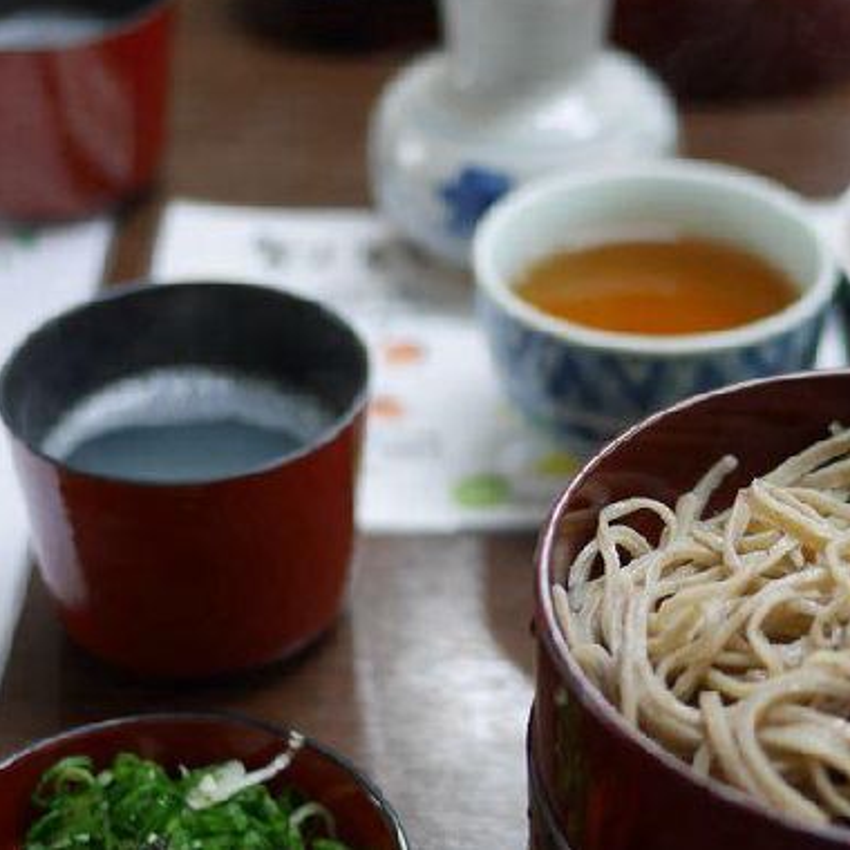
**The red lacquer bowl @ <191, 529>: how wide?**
7.8 centimeters

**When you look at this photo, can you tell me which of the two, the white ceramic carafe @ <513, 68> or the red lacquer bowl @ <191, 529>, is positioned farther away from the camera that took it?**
The white ceramic carafe

